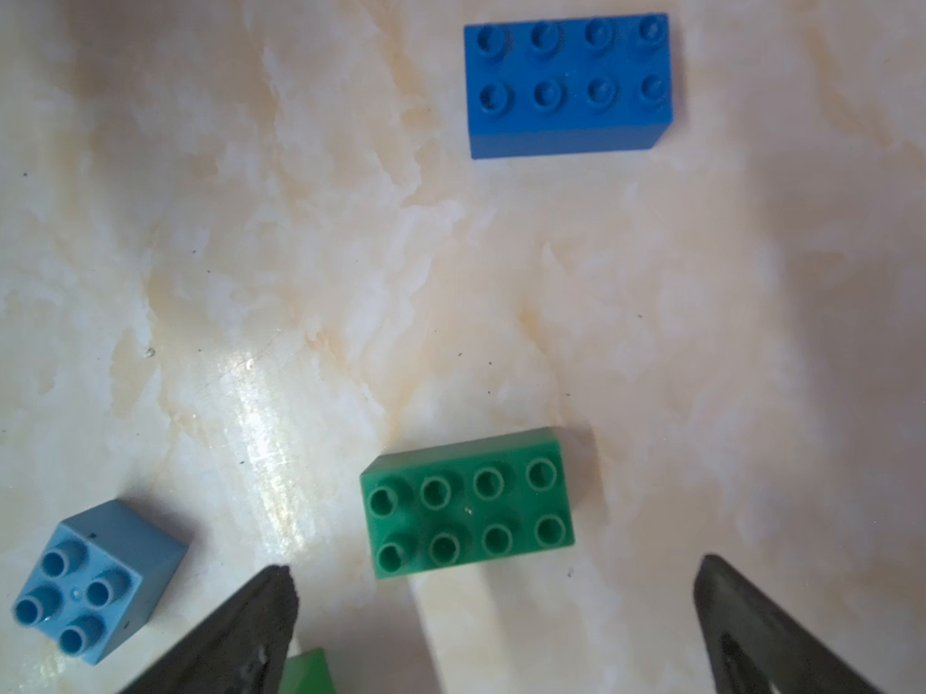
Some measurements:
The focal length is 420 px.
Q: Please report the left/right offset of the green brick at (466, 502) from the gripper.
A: 0.4 inches to the left
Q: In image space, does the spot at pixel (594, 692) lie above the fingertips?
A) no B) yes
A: A)
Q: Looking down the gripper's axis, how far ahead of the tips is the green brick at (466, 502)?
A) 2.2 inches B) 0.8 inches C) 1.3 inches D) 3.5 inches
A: C)
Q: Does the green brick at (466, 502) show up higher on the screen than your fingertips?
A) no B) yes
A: B)
